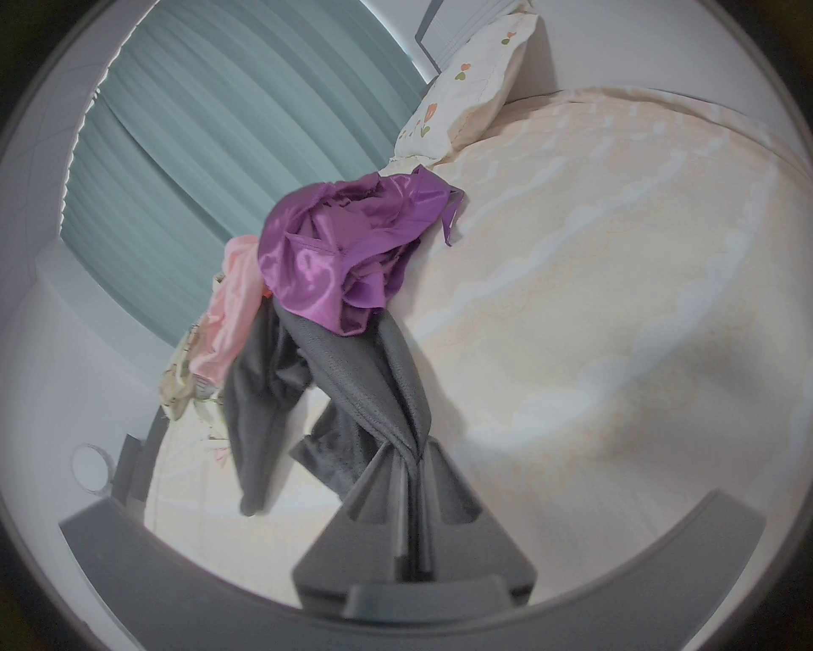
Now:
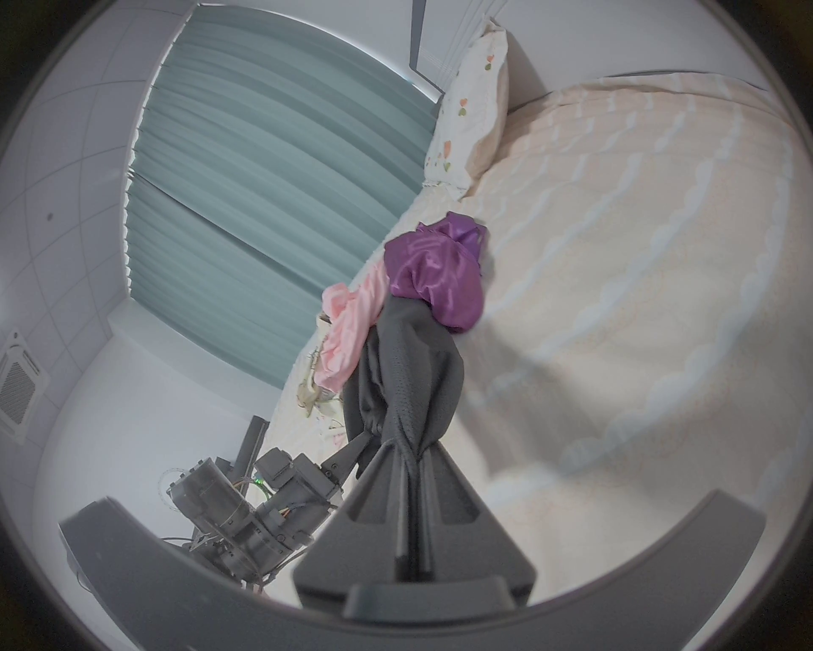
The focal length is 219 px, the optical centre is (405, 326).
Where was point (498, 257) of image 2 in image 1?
[482, 223]
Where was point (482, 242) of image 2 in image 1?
[456, 205]
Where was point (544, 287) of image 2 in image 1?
[573, 270]
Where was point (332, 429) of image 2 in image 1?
[213, 441]
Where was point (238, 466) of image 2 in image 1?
[148, 446]
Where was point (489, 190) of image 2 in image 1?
[472, 158]
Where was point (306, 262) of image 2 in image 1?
[245, 223]
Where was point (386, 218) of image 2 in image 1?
hidden
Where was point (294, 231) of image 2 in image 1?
[239, 185]
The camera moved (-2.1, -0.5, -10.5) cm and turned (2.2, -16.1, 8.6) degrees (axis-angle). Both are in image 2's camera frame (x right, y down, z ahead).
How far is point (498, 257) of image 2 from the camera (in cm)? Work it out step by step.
Match in image 1: (482, 223)
Lens distortion: too large to triangulate
Depth: about 24.7 cm
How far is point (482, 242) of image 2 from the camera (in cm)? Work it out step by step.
Match in image 1: (456, 205)
Lens distortion: too large to triangulate
Depth: about 28.9 cm
